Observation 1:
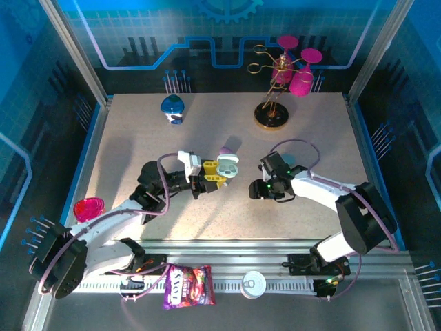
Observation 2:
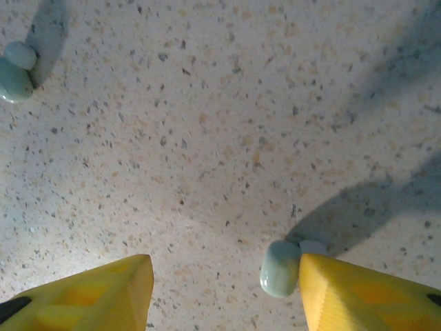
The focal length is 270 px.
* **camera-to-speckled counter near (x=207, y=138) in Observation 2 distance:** 10.9cm
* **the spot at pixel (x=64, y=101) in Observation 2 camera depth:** 12.9cm
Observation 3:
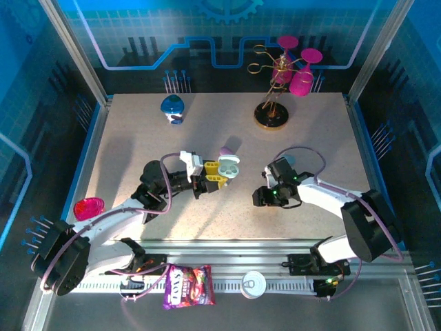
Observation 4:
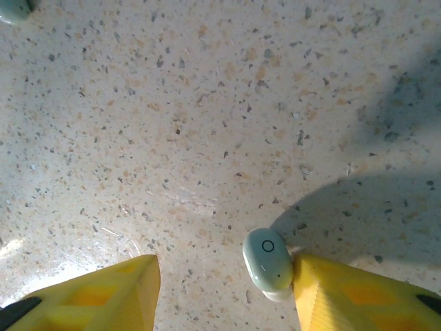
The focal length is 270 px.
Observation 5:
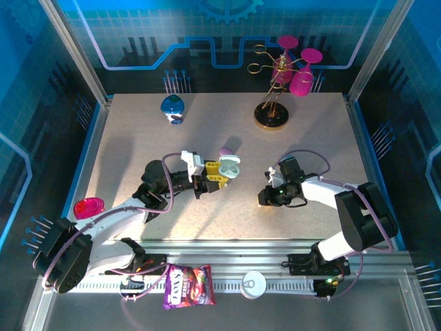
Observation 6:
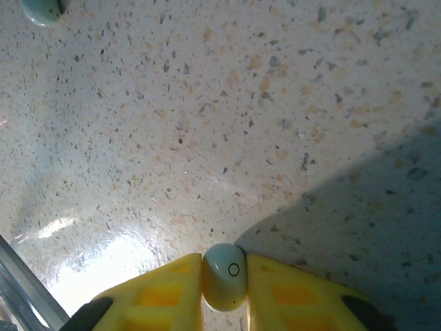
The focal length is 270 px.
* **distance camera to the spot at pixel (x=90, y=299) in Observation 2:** 7.2cm
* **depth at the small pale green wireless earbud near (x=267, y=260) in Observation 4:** 9.1cm
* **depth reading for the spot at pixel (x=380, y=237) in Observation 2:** 9.4cm
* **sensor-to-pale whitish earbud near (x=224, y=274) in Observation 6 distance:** 8.5cm
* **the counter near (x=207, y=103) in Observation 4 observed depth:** 10.0cm
